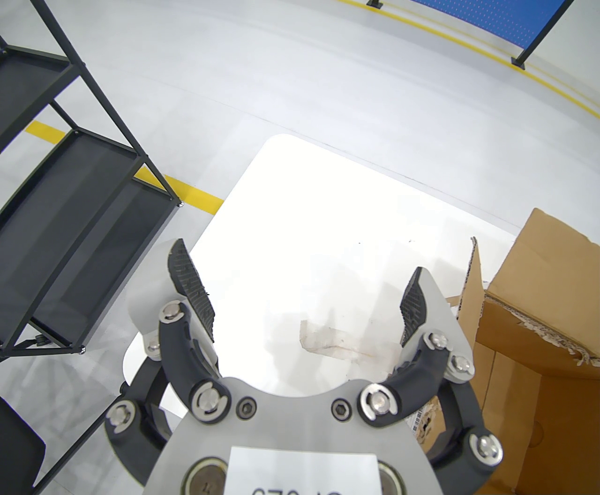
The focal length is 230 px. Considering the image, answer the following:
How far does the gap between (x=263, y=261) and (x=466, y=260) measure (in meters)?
0.43

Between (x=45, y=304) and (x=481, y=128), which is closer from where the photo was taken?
(x=45, y=304)

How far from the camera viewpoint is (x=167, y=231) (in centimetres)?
107.0

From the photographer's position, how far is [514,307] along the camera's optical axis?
0.26 m

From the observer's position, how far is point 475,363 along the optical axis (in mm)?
389

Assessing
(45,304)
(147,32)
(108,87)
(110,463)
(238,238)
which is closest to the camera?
(238,238)

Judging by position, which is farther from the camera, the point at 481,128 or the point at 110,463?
the point at 481,128

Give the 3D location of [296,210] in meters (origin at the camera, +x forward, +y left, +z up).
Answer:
(0.470, -0.012, 0.088)

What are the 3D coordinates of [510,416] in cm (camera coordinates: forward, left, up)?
(35.9, -39.8, -29.6)

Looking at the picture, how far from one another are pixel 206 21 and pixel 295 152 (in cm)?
201.9

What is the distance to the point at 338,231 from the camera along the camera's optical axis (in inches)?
18.18

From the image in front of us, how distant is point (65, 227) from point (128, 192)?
42.6 cm

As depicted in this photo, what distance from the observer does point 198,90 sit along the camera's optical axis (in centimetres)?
137.1

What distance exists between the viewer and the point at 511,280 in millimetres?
263

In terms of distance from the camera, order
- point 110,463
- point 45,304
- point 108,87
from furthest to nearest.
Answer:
1. point 108,87
2. point 45,304
3. point 110,463

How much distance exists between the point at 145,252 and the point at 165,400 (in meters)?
0.87

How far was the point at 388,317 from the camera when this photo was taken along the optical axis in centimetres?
41.1

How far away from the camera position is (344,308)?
41.1 cm

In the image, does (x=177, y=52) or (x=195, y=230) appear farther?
(x=177, y=52)

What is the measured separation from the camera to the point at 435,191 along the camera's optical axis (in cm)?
124.6

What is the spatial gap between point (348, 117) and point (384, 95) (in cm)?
35.6

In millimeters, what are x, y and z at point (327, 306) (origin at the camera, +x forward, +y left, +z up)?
(410, -68, -99)

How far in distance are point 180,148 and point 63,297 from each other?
91.5 centimetres
